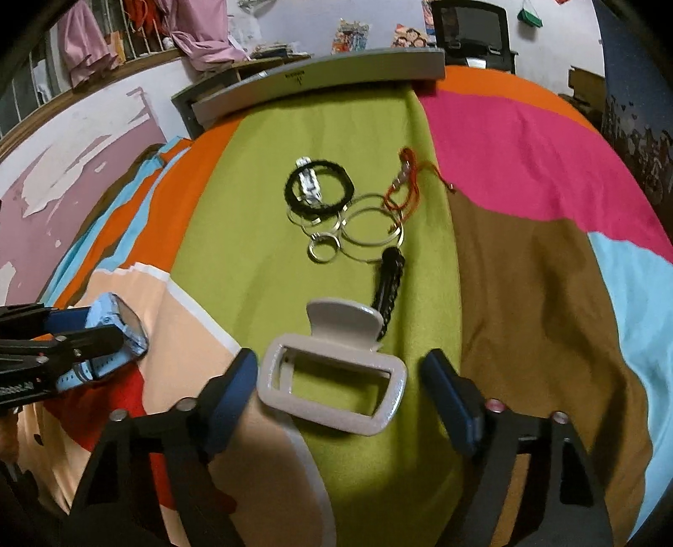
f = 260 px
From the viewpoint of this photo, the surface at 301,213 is 17.3cm away.
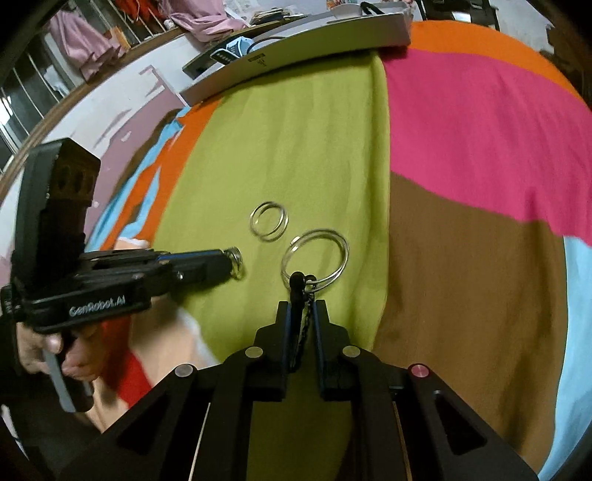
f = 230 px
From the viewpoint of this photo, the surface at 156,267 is 9.8cm away.
